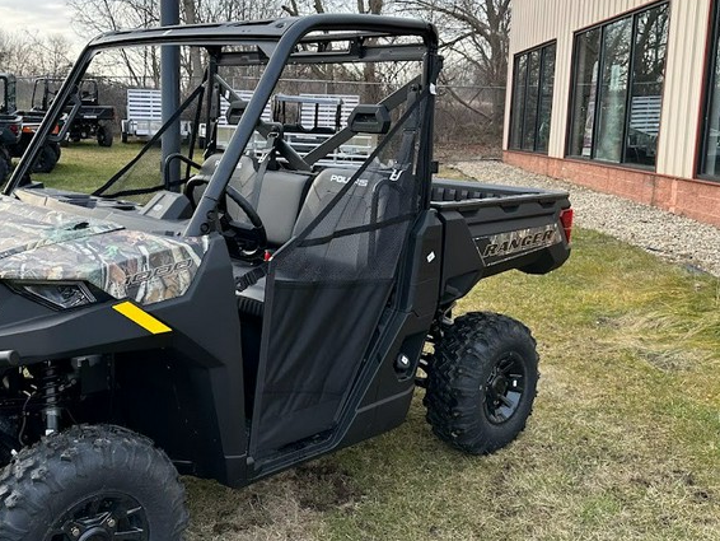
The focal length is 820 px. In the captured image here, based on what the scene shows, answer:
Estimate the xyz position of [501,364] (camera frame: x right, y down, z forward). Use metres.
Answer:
(0.66, 0.44, 3.91)

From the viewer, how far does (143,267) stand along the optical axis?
7.71ft

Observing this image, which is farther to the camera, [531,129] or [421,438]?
[531,129]

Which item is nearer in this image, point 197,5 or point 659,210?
point 659,210

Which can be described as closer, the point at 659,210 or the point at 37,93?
the point at 659,210

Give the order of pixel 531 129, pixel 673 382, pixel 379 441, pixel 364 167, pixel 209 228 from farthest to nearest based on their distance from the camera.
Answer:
pixel 531 129 → pixel 673 382 → pixel 379 441 → pixel 364 167 → pixel 209 228

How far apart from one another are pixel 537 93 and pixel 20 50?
21.3 meters

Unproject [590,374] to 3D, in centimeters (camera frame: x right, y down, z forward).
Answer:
(136, 62, 501)

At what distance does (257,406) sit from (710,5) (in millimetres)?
8455

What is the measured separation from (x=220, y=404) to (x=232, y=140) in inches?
32.7

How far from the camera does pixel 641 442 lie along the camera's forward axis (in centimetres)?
411

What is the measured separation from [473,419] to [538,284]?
147 inches

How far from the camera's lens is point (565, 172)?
48.2ft

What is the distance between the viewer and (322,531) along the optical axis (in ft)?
10.3

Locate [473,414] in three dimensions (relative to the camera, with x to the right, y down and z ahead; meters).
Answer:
(0.50, 0.64, 3.71)

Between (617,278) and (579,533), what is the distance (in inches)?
172

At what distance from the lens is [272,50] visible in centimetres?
266

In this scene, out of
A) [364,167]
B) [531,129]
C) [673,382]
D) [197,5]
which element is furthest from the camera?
[197,5]

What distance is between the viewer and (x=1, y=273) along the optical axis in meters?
2.23

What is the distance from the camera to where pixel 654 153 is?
35.4 ft

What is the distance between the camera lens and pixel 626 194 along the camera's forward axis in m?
11.6

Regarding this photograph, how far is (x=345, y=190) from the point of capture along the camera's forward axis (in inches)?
116

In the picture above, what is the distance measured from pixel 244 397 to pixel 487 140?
21988 millimetres
